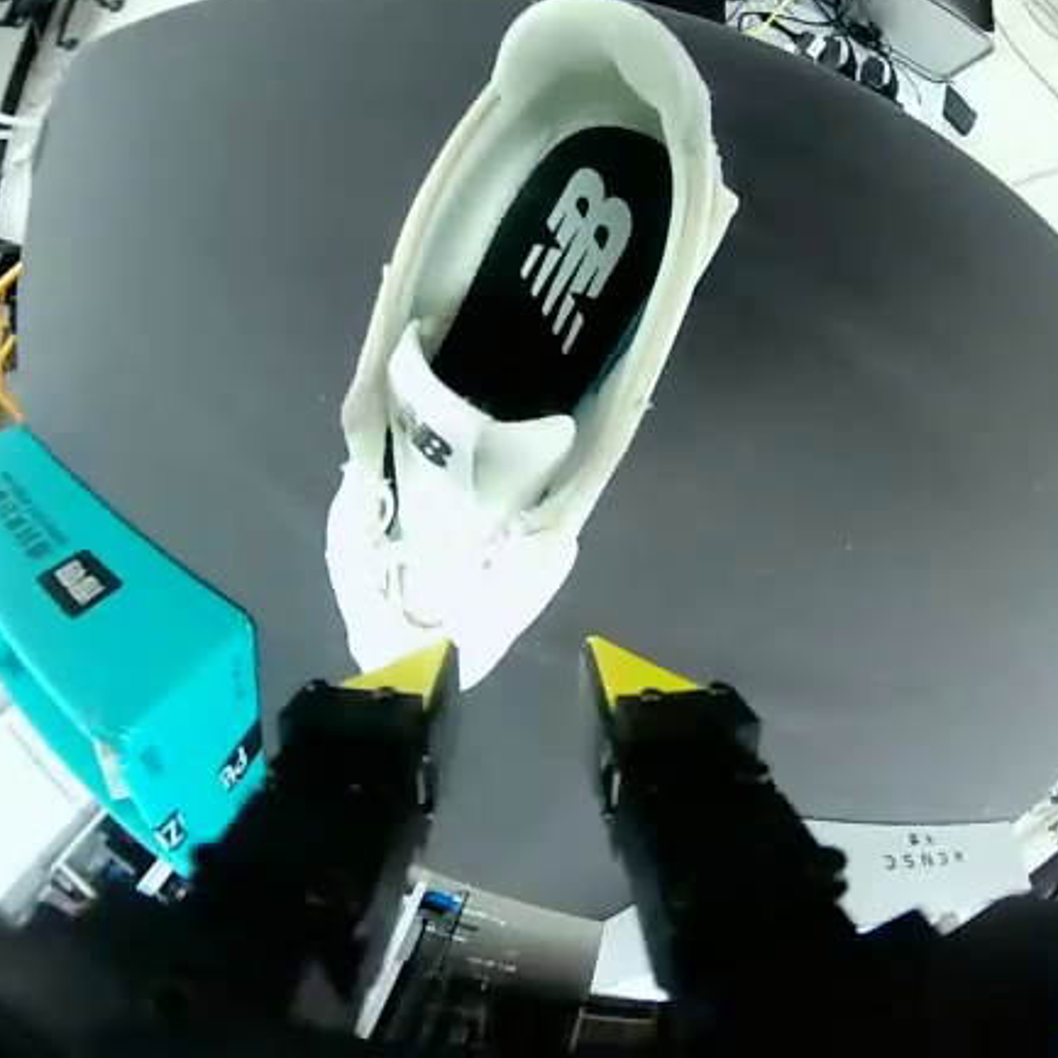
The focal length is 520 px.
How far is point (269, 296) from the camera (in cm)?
24.4
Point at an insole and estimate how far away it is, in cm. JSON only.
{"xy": [558, 294], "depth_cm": 16.2}
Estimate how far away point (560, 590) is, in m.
0.25
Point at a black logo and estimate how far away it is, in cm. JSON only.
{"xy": [79, 582], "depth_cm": 26.8}
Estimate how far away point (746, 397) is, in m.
0.20
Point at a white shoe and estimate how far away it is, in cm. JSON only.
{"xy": [575, 204], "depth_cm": 15.0}
